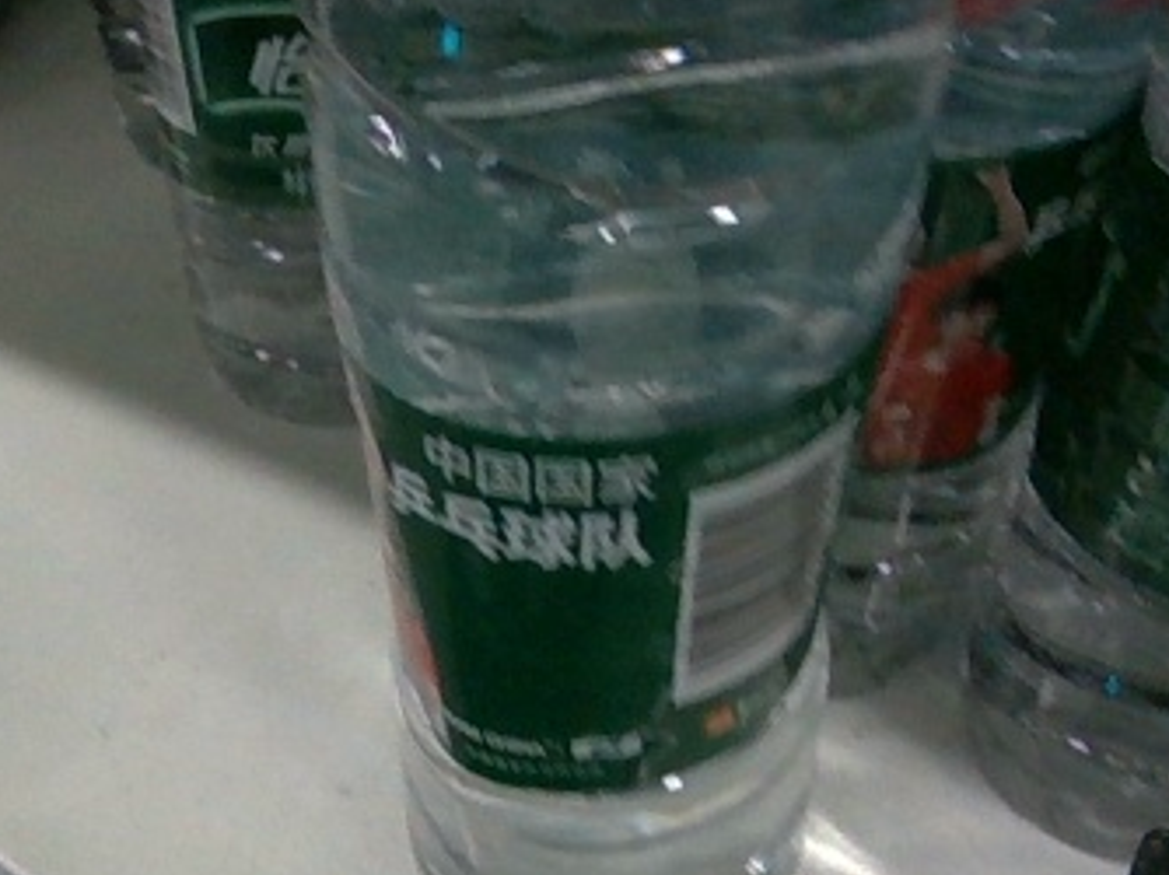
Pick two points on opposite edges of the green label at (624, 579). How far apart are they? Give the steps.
Actual size ~ 4.7 cm
Edges: (392, 591), (822, 570)
Apparent size = sqrt((822 - 392)**2 + (591 - 570)**2) = 431 px
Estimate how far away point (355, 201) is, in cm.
12.4
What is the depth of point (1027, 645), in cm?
21.5
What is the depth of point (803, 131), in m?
0.113
